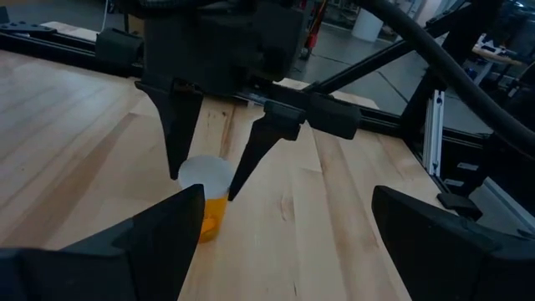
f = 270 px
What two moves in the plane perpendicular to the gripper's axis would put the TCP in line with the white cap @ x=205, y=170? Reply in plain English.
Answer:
The sideways and vertical offset from the gripper's axis to the white cap @ x=205, y=170 is 62 millimetres left and 32 millimetres down.
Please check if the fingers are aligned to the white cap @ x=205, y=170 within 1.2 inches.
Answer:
no
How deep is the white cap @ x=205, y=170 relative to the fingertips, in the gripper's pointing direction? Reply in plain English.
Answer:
Counting only the direction the gripper points, the white cap @ x=205, y=170 is ahead of the jaw tips by 104 millimetres.
